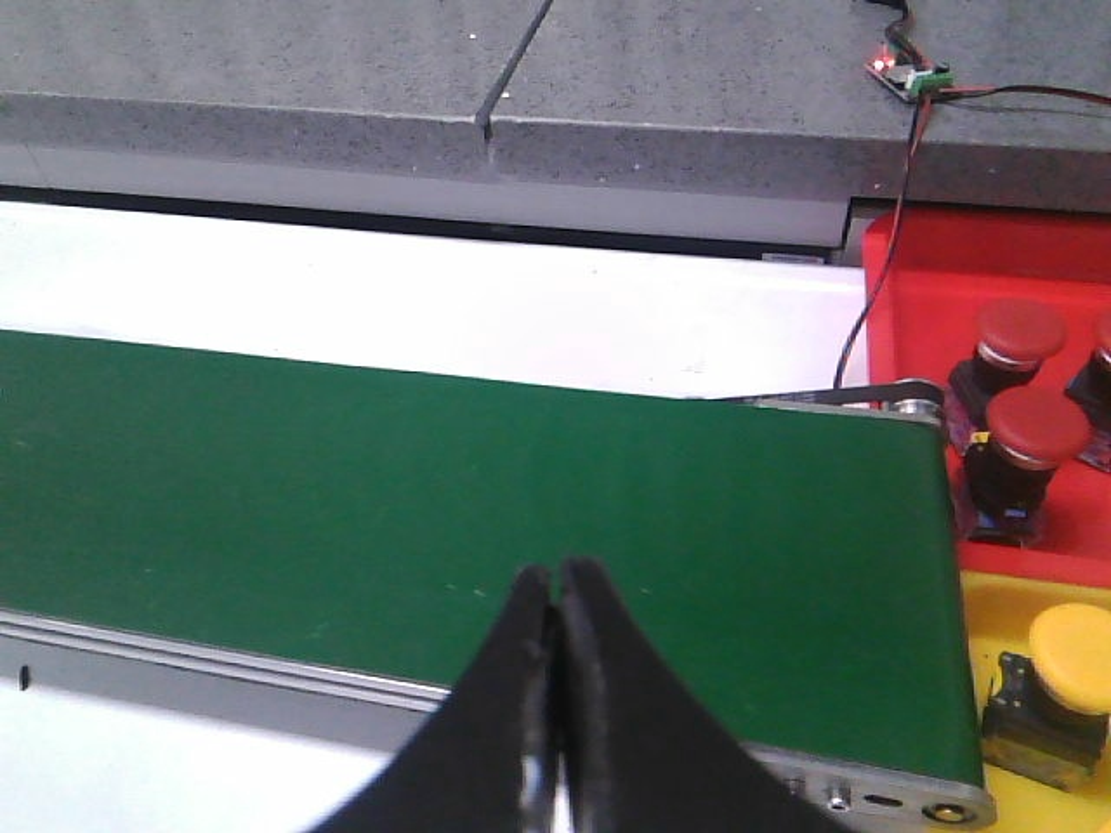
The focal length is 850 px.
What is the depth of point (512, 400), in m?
0.389
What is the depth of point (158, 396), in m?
0.410
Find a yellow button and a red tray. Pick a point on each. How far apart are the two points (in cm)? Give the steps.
Yellow button: at (1063, 677), depth ~ 27.6 cm
Red tray: at (1025, 261), depth ~ 50.7 cm
Difference across the image ~ 20.5 cm
Depth difference = 50.7 - 27.6 = 23.1 cm
Straight-line distance = sqrt(difference across the image**2 + depth difference**2) = sqrt(20.5**2 + 23.1**2) = 30.9 cm
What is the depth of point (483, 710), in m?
0.077
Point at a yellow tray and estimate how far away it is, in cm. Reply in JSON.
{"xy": [1007, 606], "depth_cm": 35.5}
